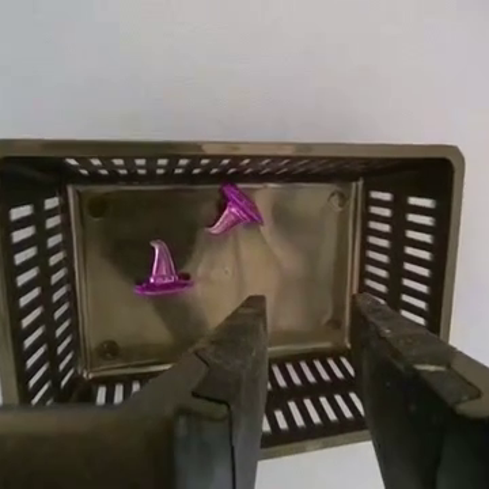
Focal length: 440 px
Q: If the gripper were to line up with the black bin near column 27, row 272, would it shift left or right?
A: left
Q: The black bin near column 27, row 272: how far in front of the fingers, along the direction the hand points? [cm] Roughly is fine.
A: 3 cm
